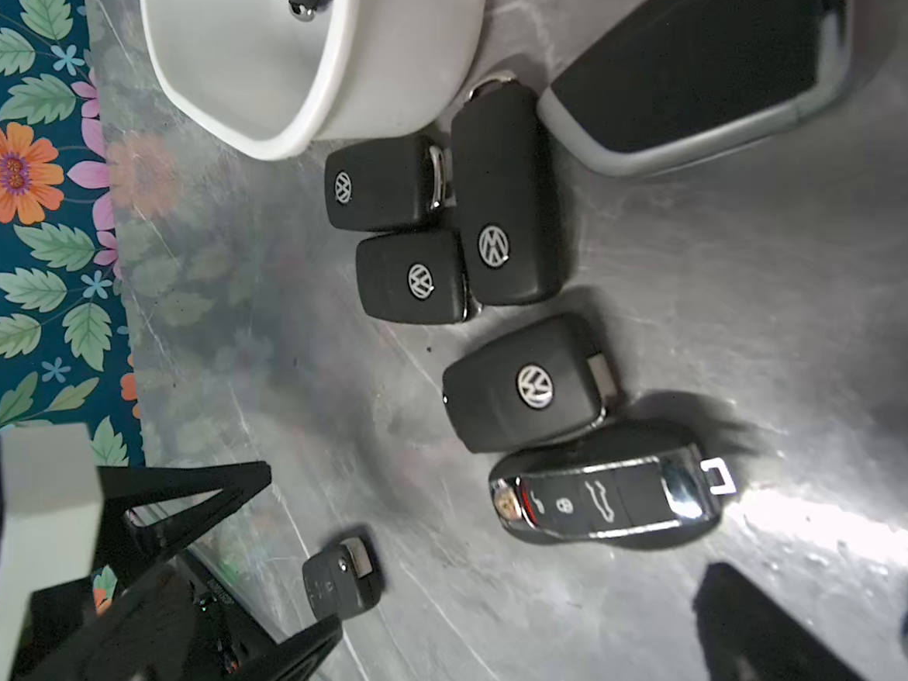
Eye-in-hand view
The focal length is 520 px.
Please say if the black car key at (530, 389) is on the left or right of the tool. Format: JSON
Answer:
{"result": "right"}
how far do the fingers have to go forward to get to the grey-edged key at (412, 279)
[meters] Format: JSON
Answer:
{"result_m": 0.111}
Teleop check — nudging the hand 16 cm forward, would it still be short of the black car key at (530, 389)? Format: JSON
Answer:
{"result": false}
